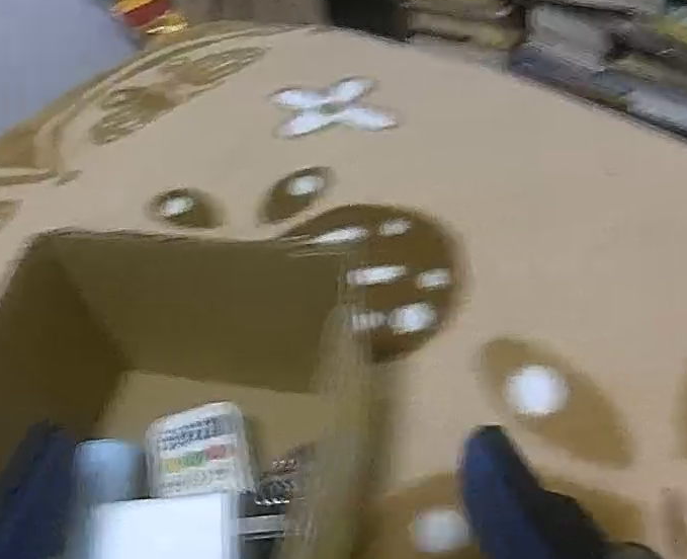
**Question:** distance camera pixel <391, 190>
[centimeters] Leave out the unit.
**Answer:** 40

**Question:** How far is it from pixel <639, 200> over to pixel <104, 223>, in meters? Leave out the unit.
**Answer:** 0.36

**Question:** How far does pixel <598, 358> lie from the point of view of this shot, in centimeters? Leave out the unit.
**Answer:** 30

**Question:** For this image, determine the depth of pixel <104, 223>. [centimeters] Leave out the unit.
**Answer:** 41

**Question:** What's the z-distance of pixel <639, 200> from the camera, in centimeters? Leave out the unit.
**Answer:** 38

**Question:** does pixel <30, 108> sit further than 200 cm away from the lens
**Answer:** No

